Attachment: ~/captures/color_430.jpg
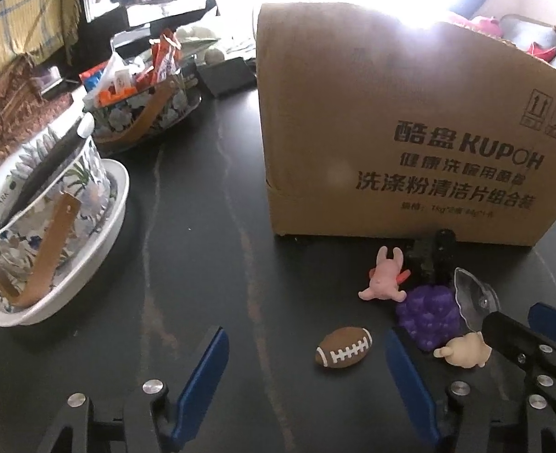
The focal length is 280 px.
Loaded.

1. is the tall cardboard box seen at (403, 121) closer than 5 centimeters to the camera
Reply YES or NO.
NO
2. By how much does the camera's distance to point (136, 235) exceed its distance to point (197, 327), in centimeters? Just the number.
6.1
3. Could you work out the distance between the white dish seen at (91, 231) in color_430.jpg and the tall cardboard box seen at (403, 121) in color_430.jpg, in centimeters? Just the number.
24.3
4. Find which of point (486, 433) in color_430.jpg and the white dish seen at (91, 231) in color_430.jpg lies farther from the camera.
white dish seen at (91, 231) in color_430.jpg
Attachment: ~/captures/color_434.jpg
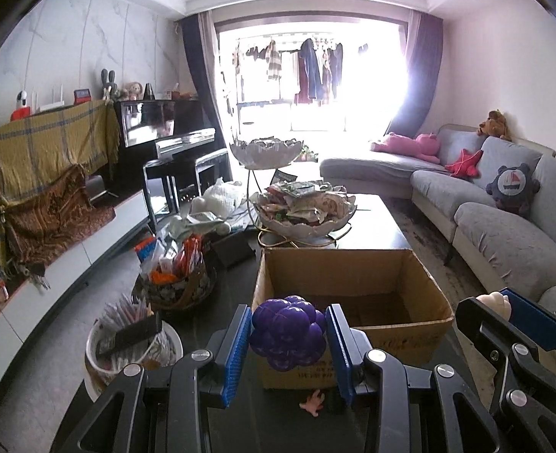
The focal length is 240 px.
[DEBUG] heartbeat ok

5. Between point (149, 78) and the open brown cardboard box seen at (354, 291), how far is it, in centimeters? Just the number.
269.9
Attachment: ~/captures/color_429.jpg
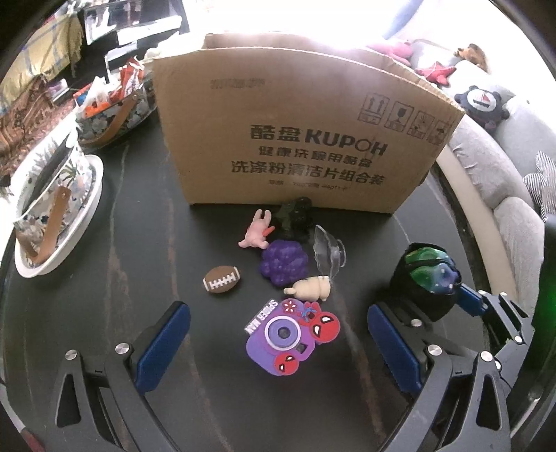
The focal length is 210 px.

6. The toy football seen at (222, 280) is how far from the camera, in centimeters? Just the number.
15.7
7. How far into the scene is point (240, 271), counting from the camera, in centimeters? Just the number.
18.1
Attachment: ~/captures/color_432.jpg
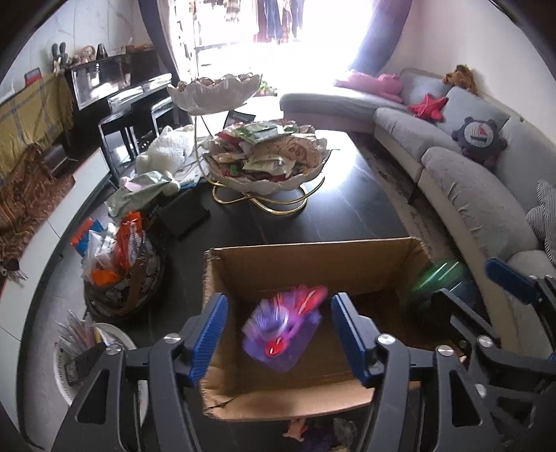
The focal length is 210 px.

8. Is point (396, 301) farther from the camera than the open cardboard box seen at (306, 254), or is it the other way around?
point (396, 301)
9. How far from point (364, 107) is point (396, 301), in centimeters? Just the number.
164.3
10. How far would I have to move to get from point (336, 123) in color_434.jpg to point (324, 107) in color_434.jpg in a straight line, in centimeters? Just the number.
31.6
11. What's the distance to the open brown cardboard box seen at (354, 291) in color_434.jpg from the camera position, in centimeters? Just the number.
34.5
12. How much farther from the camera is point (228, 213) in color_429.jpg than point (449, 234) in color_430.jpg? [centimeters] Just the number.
5.1
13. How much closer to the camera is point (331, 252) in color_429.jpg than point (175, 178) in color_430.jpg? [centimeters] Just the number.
9.6
